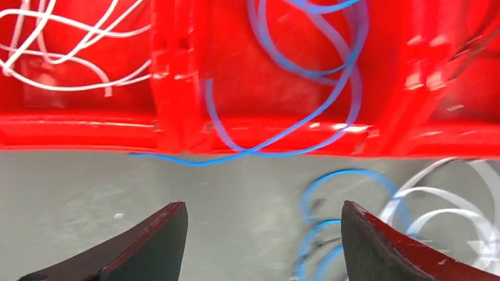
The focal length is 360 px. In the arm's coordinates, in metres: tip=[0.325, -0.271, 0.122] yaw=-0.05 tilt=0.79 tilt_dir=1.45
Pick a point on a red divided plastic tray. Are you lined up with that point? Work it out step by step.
Red divided plastic tray: pixel (434, 16)
Spot straight below the gripper: (253, 180)
Gap right in the image: about 0.084 m
Gap up in the image: about 0.086 m
Image right, in the arm's axes = (cos(yaw), sin(yaw)) = (cos(-0.05), sin(-0.05)) = (0.999, -0.050)
Image up, in the arm's axes = (-sin(yaw), cos(yaw)) = (0.050, 0.999)
Move = gap right * image right + gap up * image up = 0.084 * (0.999, -0.050) + 0.086 * (0.050, 0.999) = (0.088, 0.082) m
Target = tip + move = (0.325, -0.271) + (0.088, 0.082) = (0.413, -0.189) m
Distance to move = sqrt(0.088^2 + 0.082^2) = 0.120 m
Lined up (within 0.02 m)? 0.120 >= 0.02, so no
